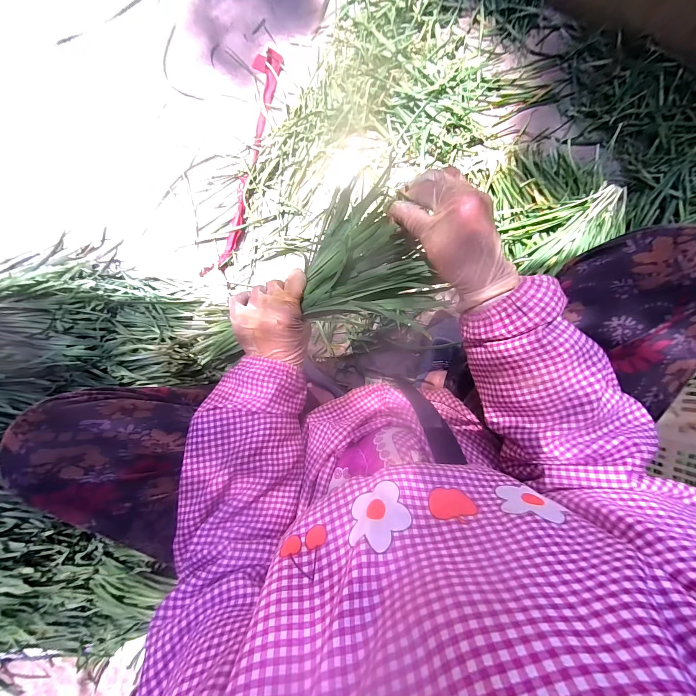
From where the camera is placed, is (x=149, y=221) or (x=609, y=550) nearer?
(x=609, y=550)

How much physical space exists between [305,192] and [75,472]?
624mm

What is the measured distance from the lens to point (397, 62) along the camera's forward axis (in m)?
0.650

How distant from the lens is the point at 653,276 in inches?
10.69

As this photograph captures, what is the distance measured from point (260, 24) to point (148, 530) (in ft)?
3.329

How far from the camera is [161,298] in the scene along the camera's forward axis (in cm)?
63.2

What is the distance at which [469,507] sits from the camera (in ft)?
0.695

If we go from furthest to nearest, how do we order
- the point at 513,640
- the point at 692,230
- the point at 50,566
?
the point at 50,566 > the point at 692,230 > the point at 513,640

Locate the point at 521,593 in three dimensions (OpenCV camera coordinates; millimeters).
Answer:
(77, 109, 137)

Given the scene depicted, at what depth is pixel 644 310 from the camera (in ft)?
0.905

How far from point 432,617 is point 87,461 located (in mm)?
328

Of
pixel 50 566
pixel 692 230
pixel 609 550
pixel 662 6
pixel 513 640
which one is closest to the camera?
pixel 513 640

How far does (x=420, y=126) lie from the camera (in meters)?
0.654

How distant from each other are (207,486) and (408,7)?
97.2 centimetres

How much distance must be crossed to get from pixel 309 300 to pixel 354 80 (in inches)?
23.96

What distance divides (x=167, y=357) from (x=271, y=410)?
0.267 meters

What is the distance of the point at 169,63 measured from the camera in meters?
0.711

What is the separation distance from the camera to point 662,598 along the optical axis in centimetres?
13.7

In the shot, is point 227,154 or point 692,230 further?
point 227,154

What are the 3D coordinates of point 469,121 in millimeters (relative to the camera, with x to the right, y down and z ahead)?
(261, -485, 658)

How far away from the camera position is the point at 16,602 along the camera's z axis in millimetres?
499

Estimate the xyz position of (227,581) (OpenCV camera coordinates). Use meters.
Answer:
(-0.099, 0.193, 0.254)

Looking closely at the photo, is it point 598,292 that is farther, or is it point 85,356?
point 85,356
